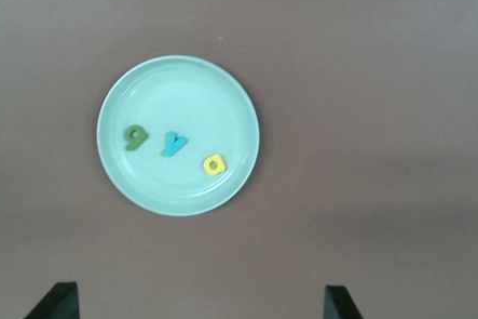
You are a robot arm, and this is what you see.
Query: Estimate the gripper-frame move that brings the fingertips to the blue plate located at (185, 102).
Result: left by 0.045 meters, then up by 0.068 meters, then forward by 0.367 meters
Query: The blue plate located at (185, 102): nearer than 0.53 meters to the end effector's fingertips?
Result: yes
